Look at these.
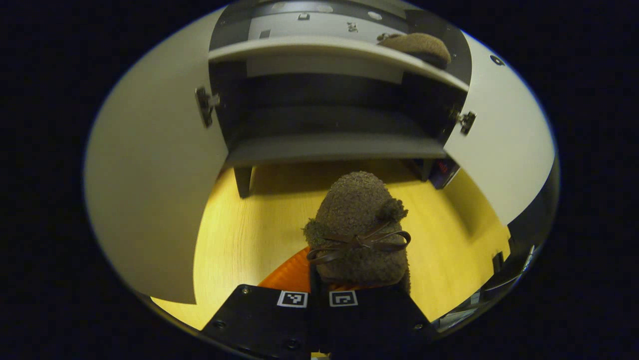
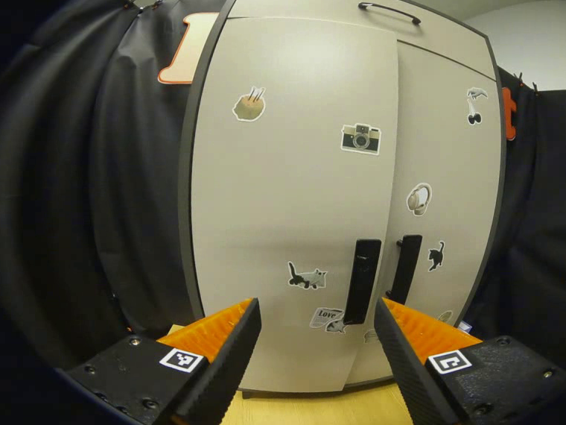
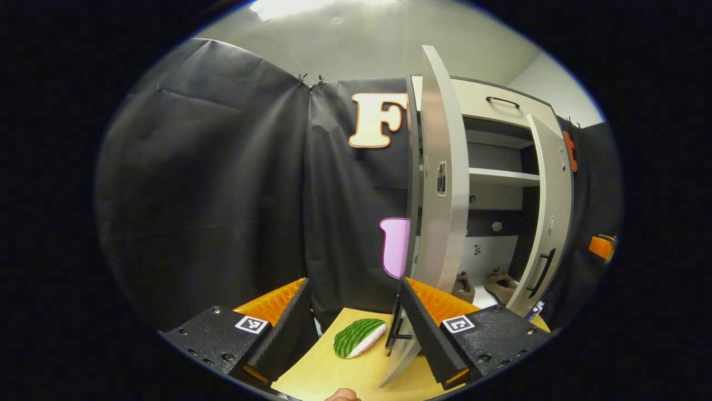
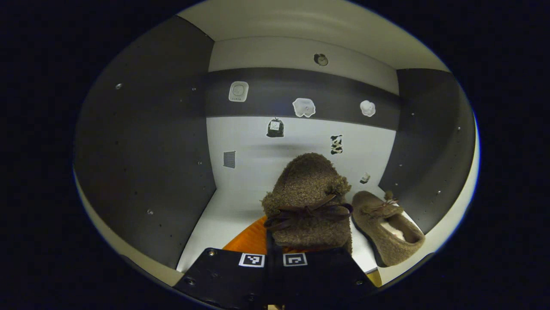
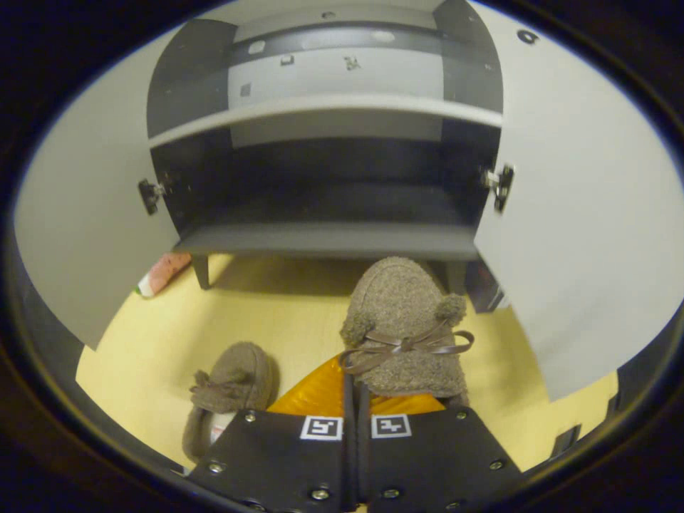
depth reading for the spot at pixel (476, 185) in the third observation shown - 23.0 in
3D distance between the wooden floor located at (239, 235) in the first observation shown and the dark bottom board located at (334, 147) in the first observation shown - 10.0 in
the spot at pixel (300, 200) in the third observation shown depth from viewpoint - 31.2 in
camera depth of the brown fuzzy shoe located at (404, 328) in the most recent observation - 5.1 in
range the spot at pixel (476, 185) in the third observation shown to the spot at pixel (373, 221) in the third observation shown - 18.1 in
